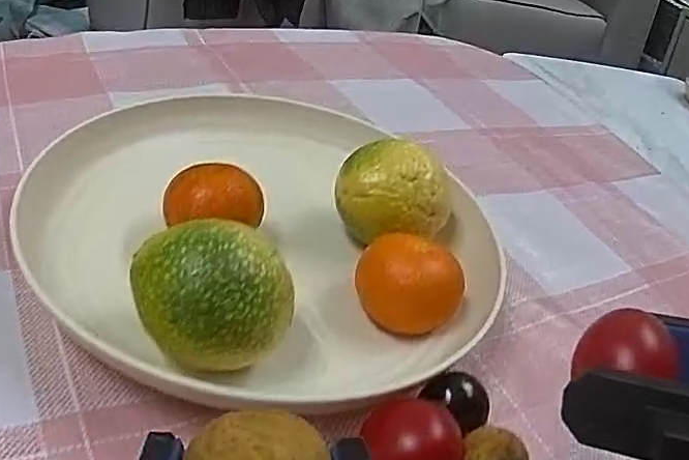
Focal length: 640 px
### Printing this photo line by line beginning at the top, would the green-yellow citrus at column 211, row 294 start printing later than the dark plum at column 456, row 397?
no

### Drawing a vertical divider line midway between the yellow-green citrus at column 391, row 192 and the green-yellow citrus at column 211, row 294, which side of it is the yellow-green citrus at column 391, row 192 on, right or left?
right

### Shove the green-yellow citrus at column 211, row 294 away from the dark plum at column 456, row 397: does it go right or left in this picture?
left

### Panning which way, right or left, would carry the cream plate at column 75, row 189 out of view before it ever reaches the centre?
right

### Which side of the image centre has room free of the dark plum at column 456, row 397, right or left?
left

